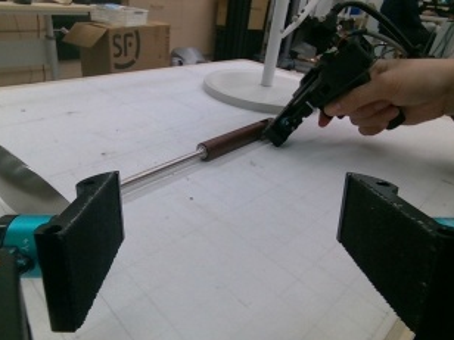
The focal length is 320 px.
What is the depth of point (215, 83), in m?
0.516
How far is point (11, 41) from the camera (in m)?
1.732
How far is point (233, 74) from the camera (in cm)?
57.6
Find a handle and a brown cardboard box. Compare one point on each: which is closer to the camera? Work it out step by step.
Handle: at (236, 139), depth ≈ 33.7 cm
Brown cardboard box: at (121, 49), depth ≈ 177.2 cm
Comparison: 33.7 < 177.2
Closer to the camera: handle
